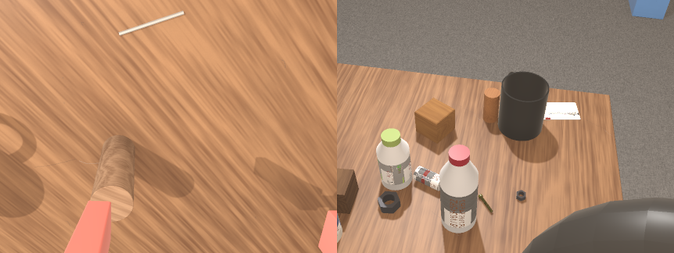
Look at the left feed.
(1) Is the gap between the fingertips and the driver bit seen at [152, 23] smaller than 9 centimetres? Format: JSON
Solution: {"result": false}
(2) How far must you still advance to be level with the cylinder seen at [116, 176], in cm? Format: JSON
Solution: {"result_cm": 9.8}
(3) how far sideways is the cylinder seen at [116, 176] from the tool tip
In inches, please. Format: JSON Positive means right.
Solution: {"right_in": -2.0}
